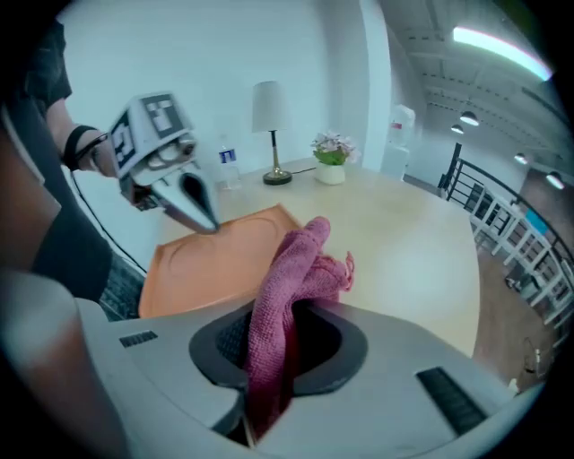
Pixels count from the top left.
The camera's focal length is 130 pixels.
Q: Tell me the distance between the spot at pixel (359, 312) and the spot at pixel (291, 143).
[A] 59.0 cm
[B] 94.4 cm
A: B
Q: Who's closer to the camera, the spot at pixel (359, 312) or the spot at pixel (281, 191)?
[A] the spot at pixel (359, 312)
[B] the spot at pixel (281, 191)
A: A
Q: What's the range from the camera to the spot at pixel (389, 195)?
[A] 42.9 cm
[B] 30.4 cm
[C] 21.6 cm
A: A
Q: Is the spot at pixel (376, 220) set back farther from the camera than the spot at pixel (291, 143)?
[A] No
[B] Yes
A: A
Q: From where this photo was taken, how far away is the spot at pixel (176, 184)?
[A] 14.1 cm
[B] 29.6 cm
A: A
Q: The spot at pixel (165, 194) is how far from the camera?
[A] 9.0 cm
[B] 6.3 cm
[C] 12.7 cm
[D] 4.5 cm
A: C
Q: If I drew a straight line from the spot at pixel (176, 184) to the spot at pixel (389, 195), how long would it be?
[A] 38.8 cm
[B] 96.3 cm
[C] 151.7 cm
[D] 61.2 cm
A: D
